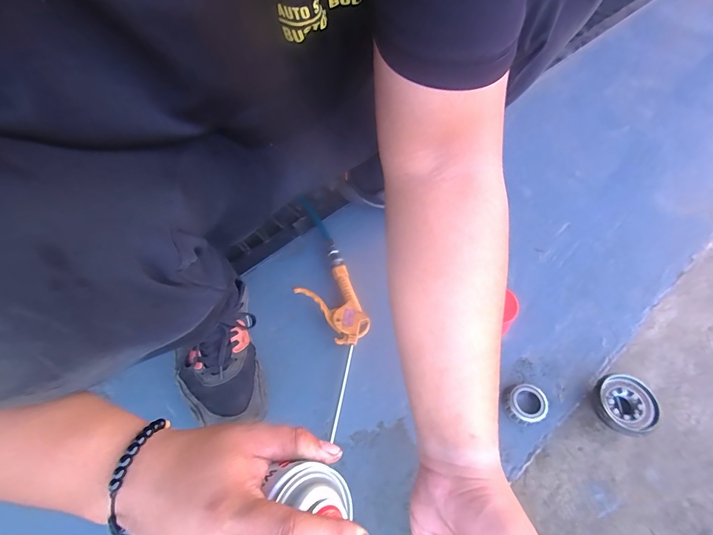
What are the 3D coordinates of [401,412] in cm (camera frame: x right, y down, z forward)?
(6.1, 19.9, 50.6)

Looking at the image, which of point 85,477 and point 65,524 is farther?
point 65,524

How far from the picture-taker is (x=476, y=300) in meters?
0.278

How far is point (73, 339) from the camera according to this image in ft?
0.584

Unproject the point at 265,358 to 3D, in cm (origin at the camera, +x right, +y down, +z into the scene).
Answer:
(-13.9, 13.9, 56.6)

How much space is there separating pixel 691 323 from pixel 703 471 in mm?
208

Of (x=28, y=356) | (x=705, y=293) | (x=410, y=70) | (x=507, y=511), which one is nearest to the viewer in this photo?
(x=28, y=356)

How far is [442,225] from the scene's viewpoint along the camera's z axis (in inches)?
11.01

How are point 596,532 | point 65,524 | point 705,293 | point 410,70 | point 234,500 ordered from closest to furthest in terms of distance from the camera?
point 234,500 → point 410,70 → point 596,532 → point 65,524 → point 705,293

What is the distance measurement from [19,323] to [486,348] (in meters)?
0.273

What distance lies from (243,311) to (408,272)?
313 millimetres

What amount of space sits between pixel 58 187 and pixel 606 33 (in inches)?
51.47

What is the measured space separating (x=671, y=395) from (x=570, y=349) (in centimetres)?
13.0

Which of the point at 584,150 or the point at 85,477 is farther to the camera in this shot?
the point at 584,150

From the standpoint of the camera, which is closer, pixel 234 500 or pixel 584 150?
pixel 234 500

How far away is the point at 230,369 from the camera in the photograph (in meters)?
0.486

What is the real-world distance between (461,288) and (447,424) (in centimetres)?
10.7

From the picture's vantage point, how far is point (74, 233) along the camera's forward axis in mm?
166

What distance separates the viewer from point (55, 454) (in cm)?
22.5

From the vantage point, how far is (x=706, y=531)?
413mm

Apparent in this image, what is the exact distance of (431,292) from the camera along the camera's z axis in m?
0.284

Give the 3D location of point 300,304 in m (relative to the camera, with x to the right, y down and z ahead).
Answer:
(-0.092, 0.061, 0.610)

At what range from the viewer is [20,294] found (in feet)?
0.491
